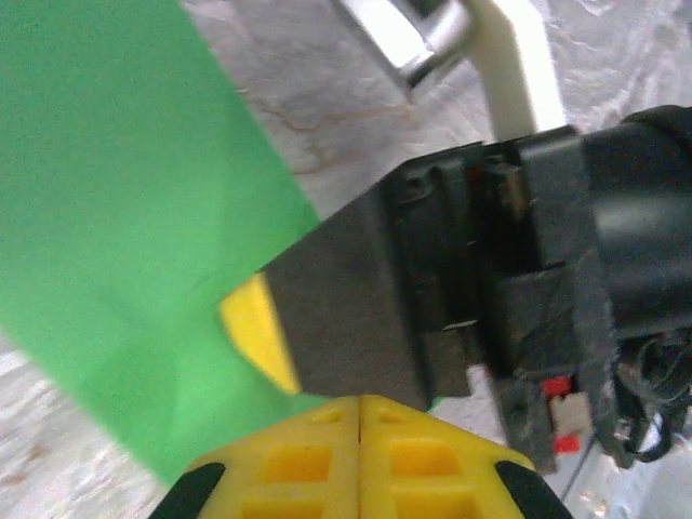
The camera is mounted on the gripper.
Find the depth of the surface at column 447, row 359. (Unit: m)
0.109
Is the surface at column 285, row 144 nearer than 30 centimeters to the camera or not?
yes
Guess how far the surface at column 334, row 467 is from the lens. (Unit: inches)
2.5
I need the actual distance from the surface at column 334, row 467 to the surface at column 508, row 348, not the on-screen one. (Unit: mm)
39
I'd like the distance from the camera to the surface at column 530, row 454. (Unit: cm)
8.7
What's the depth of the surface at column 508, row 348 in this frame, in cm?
7.9
